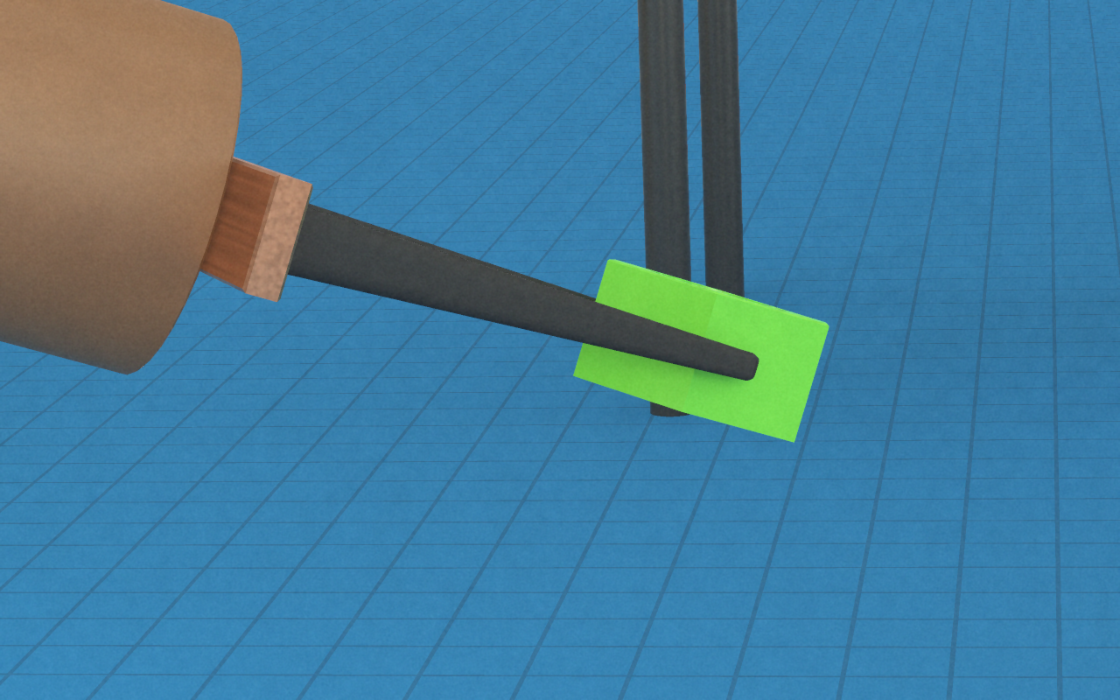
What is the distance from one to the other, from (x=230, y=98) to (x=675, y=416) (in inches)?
65.82

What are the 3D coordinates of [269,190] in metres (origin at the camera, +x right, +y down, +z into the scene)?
(-0.042, -0.023, 0.527)

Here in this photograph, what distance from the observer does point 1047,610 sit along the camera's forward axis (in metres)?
1.751

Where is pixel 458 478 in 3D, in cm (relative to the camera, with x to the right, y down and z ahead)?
(-5.9, 7.4, 207.4)

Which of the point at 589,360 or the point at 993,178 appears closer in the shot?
the point at 589,360

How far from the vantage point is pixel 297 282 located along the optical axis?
2.740 meters

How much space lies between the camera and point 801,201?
3.042m

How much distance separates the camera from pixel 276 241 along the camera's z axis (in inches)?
20.74

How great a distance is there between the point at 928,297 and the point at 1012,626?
2.881 ft

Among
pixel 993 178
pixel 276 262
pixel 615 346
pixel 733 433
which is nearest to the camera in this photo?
pixel 276 262

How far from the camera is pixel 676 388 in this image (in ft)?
1.933

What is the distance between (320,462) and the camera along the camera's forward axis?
212.7 cm

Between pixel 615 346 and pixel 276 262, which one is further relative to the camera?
pixel 615 346

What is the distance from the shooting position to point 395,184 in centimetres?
322.5

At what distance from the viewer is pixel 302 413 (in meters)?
2.266

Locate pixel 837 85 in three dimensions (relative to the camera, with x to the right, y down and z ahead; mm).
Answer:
(295, -281, 3818)

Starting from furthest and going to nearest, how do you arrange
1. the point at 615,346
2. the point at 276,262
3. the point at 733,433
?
1. the point at 733,433
2. the point at 615,346
3. the point at 276,262

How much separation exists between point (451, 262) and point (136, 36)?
0.195 feet

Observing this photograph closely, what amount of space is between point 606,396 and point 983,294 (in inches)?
16.38

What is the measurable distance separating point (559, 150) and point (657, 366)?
281.4 cm

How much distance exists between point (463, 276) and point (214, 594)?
1.302m

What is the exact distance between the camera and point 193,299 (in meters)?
2.682
